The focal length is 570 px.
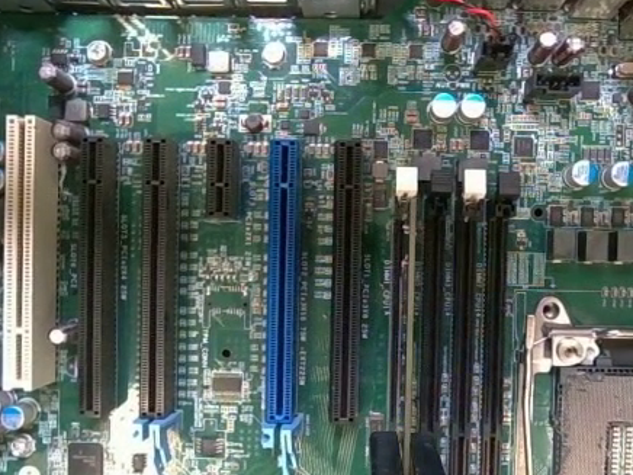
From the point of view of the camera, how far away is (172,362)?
19.2 cm

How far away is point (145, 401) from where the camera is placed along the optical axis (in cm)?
18.6

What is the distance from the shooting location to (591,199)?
18.5cm

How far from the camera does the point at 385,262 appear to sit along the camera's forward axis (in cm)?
19.0

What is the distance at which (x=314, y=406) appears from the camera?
0.189 m

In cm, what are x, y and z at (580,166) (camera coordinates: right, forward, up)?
(8.4, 17.7, 2.3)

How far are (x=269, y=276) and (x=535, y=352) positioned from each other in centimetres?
9.0

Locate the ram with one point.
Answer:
(408, 406)

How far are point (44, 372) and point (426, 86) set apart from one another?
15.6cm

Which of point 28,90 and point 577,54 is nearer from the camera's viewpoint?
point 577,54

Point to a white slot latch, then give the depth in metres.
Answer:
(405, 182), 0.172 metres

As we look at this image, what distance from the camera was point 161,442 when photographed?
180 millimetres

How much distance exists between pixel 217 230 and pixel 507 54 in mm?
109

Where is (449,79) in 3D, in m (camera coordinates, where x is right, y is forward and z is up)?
(0.044, 0.191, 0.053)

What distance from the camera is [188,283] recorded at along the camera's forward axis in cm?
19.5

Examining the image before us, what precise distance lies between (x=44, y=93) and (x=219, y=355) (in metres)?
0.106

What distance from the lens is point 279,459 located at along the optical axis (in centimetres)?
17.5
